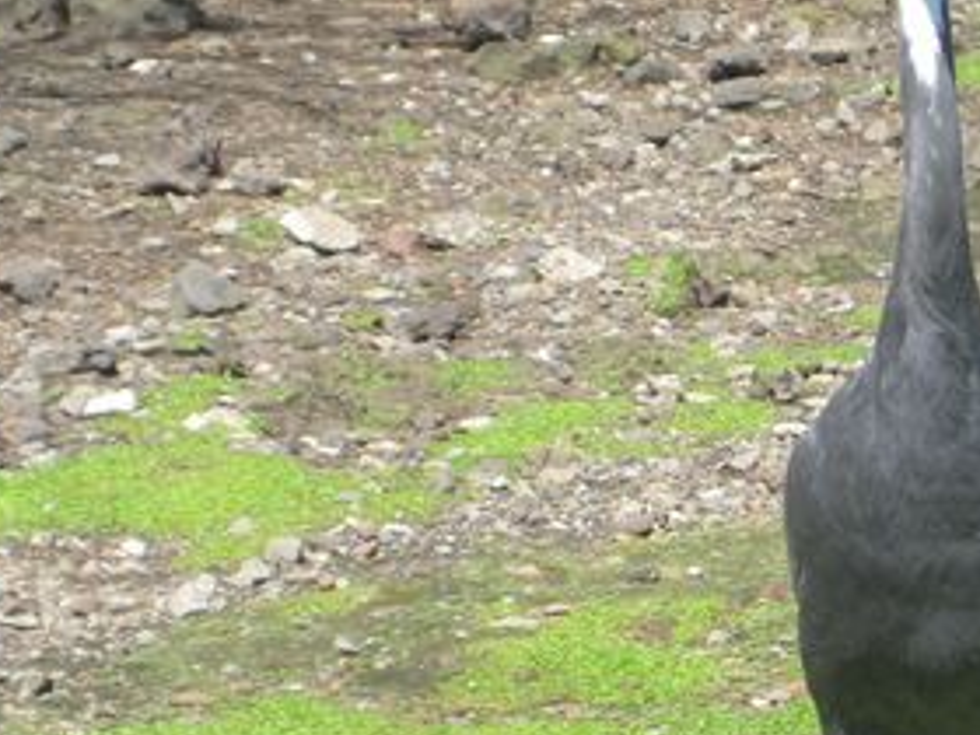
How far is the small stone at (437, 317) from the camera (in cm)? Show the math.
Edges: (399, 331), (479, 311)
True size ≈ 35.6 cm
Size in the image = sqrt((479 - 399)^2 + (331 - 311)^2) = 82 px
Focal length ≈ 3290 px
Distance from the camera = focal length * true size / size in the image = 3290 * 35.6 / 82 = 1428.3 cm
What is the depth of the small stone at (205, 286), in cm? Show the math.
Edges: (172, 290), (244, 290)
True size ≈ 31.5 cm
Size in the image = 244 - 172 = 72 px
Distance from the camera = focal length * true size / size in the image = 3290 * 31.5 / 72 = 1439.4 cm
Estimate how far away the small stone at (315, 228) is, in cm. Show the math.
Edges: (279, 214), (361, 247)
True size ≈ 40.4 cm
Size in the image = sqrt((361 - 279)^2 + (247 - 214)^2) = 88 px
Distance from the camera = focal length * true size / size in the image = 3290 * 40.4 / 88 = 1510.4 cm
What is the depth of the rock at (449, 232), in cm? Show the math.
Edges: (417, 234), (488, 226)
True size ≈ 32.8 cm
Size in the image = sqrt((488 - 417)^2 + (234 - 226)^2) = 71 px
Distance from the camera = focal length * true size / size in the image = 3290 * 32.8 / 71 = 1519.9 cm
